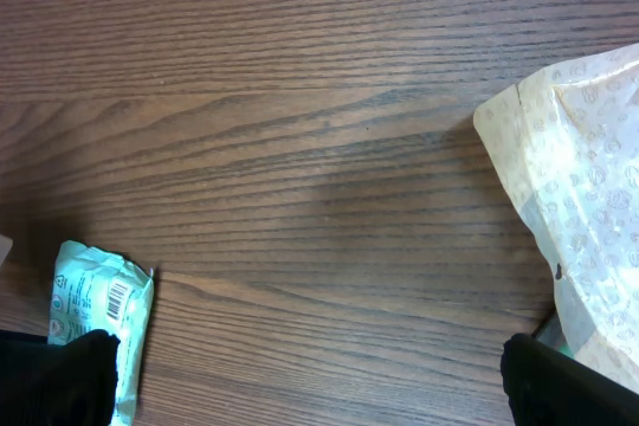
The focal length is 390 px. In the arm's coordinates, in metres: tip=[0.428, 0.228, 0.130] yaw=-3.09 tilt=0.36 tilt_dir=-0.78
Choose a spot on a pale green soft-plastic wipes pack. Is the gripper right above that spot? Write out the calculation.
Pale green soft-plastic wipes pack: at (103, 285)
Where the gripper would land: (378, 235)
Gap right in the image ≈ -0.182 m
Gap up in the image ≈ -0.042 m
Image right, in the arm's axes = (cos(yaw), sin(yaw)) = (cos(-3.09), sin(-3.09)) = (-0.999, -0.052)
Image up, in the arm's axes = (-sin(yaw), cos(yaw)) = (0.052, -0.999)
Move = gap right × image right + gap up × image up = -0.182 × (-0.999, -0.052) + (-0.042) × (0.052, -0.999) = (0.180, 0.051) m
New position = tip + move = (0.428, 0.228) + (0.180, 0.051) = (0.608, 0.279) m
Length of the move = √(0.180² + 0.051²) = 0.187 m
Lined up (within 0.02 m)? 0.187 ≥ 0.02, so no
